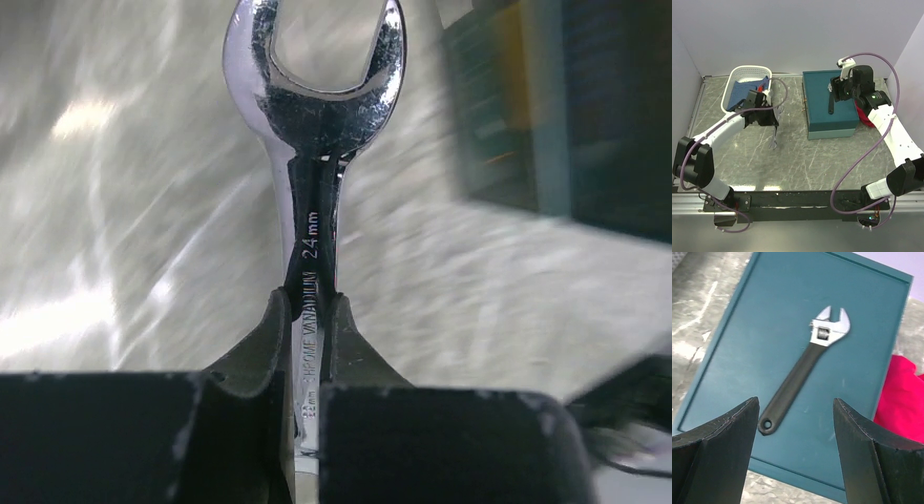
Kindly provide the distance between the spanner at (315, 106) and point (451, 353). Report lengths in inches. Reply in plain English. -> The distance separating the spanner at (315, 106) and point (451, 353) is roughly 11.1 in.
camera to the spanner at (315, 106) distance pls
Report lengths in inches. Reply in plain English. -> In this image, the depth of the spanner at (315, 106) is roughly 4.6 in.
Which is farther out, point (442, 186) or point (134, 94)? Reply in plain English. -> Between point (134, 94) and point (442, 186), the one that lies farther from the camera is point (442, 186).
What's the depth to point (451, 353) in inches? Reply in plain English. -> Point (451, 353) sits 13.6 in from the camera.
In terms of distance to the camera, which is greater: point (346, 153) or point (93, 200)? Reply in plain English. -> Of point (346, 153) and point (93, 200), the camera is farther from point (93, 200).
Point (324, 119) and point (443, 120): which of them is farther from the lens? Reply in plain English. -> Of point (324, 119) and point (443, 120), the more remote from the camera is point (443, 120).
